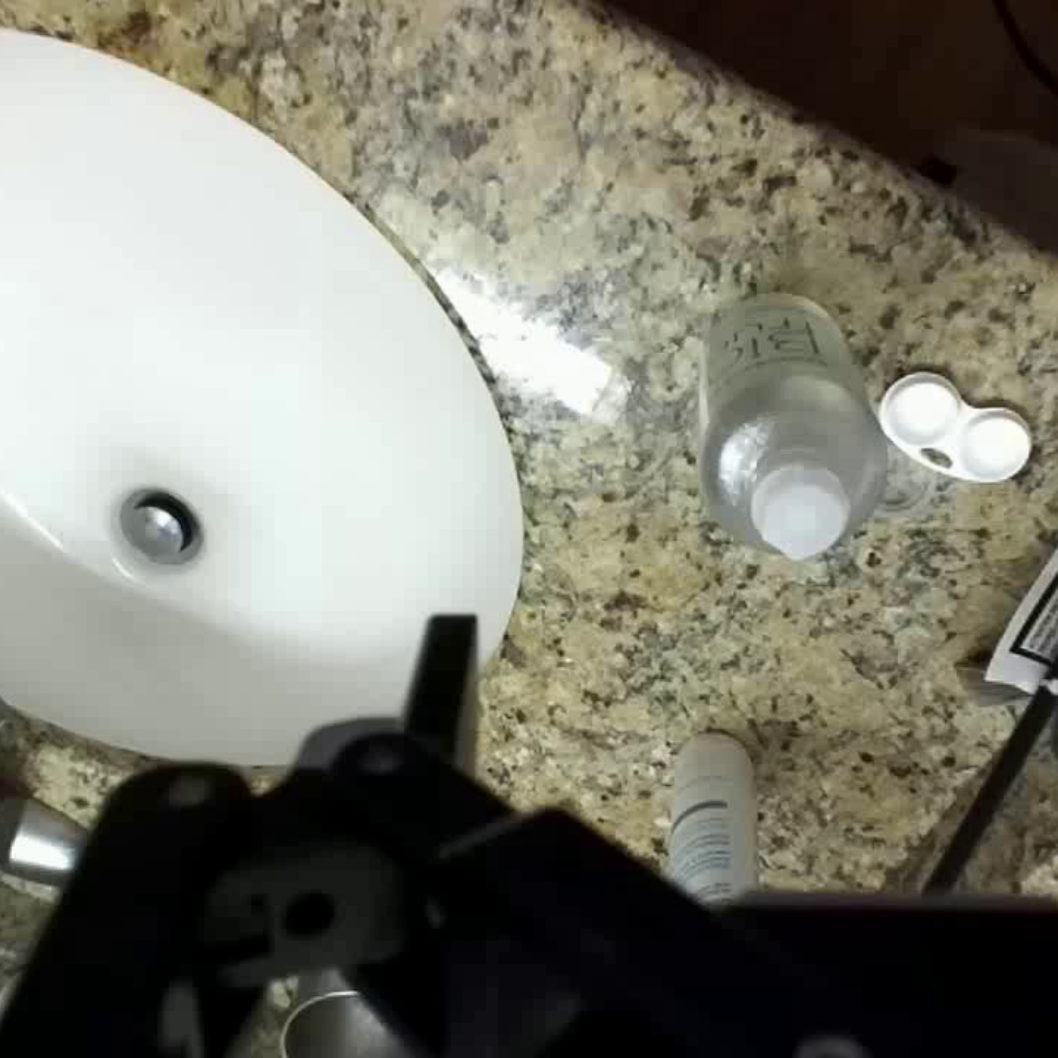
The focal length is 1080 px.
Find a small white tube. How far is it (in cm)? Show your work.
Pixel: (714, 781)
Opposite edges: (670, 817), (756, 817)
Apparent span = 756 − 670 = 86 px
True span ≈ 3.8 cm
Distance = focal length × true span / apparent span = 1080 × 3.8 / 86 = 47.7 cm
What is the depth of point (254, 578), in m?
0.53
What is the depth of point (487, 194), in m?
0.43
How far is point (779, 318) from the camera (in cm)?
40.1
